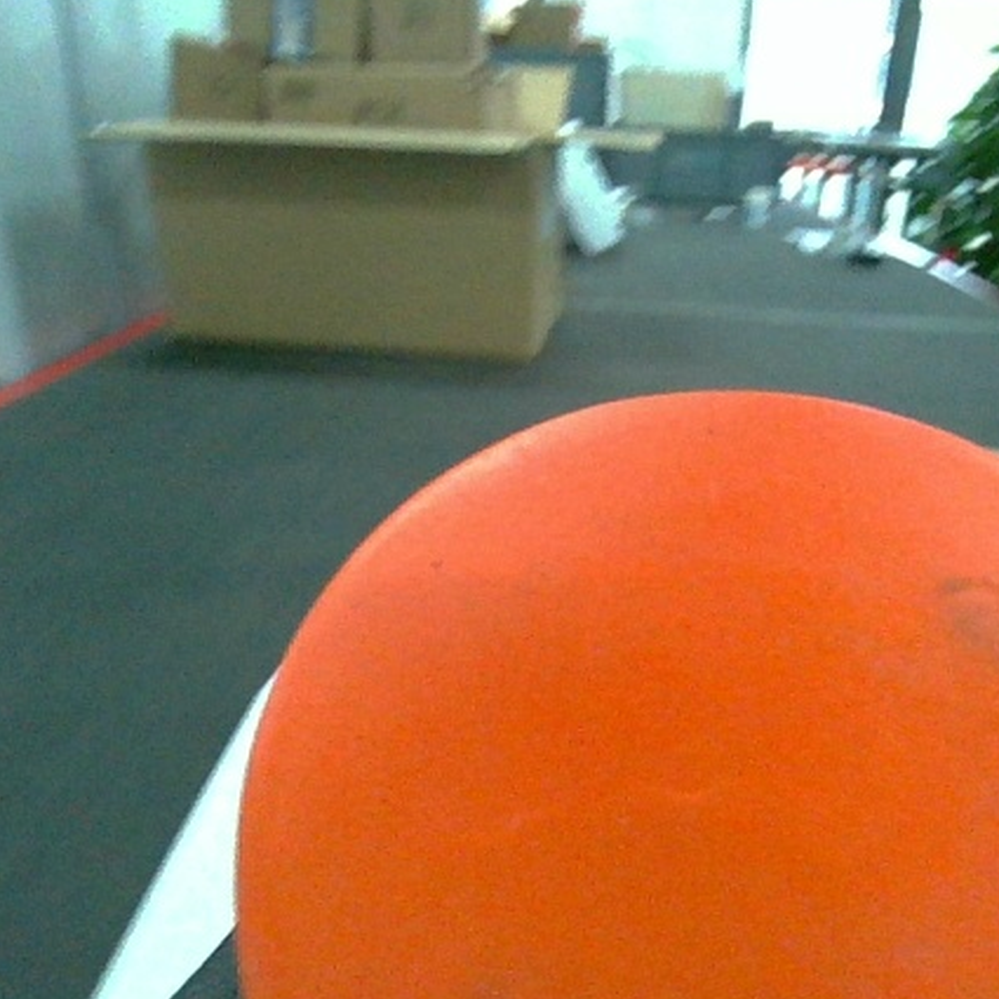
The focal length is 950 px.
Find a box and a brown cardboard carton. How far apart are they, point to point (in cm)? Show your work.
Box: pixel (424, 15), depth ~ 103.1 cm
Brown cardboard carton: pixel (339, 27), depth ~ 103.3 cm
Offset across the image ~ 9.4 cm
Depth offset = 103.3 - 103.1 = 0.2 cm
Total distance = sqrt(offset across the image**2 + depth offset**2) = sqrt(9.4**2 + 0.2**2) = 9.4 cm
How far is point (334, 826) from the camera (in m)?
0.06
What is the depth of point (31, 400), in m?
0.94
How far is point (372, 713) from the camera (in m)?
0.07
